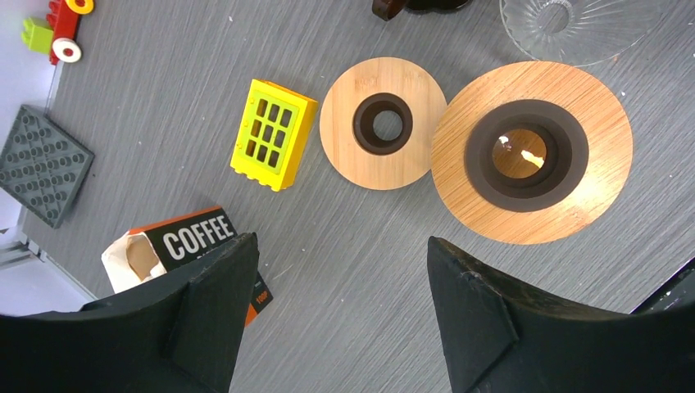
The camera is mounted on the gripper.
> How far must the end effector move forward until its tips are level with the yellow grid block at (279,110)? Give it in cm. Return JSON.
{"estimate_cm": 21.3}
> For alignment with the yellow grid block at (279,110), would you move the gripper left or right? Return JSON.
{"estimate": "left"}
